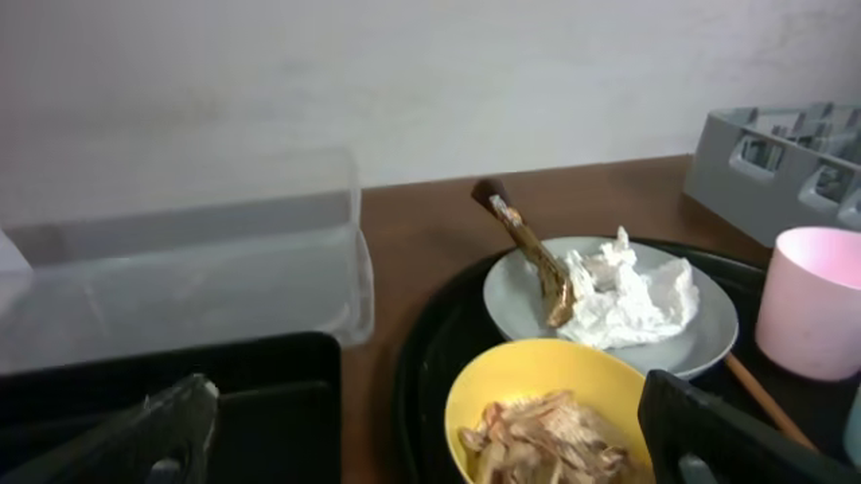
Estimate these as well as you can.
[request] Is the gripper to the left of the shallow black rectangular tray at pixel x=273, y=374 in the image?
[reply] No
[request] Tell me the sideways distance I'd have to cover to line up with the large round black tray at pixel x=455, y=331.
[reply] 2.0 cm right
[request] State the lateral offset of the yellow bowl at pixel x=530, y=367 with respect to the gripper tips.
[reply] 6.4 cm right
